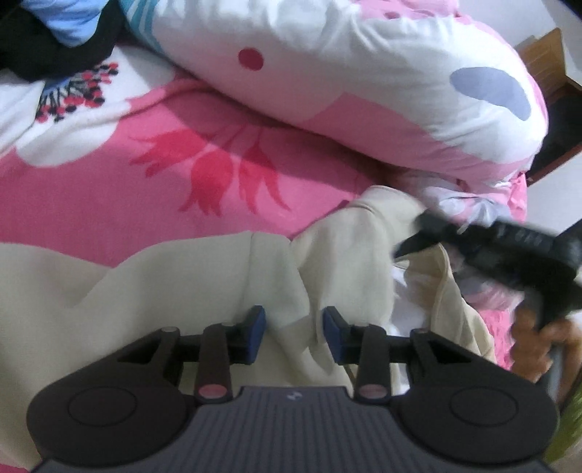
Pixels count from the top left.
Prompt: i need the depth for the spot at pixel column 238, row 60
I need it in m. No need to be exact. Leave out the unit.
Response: 0.17

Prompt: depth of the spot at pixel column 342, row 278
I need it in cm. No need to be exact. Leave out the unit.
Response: 15

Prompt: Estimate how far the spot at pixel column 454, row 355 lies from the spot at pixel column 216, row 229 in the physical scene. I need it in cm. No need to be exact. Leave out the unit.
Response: 16

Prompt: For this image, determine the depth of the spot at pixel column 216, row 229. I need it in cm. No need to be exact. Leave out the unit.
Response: 19

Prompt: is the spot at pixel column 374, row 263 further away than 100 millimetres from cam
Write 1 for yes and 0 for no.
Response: 1

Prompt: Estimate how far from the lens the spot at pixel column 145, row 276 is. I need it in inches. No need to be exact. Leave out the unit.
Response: 5

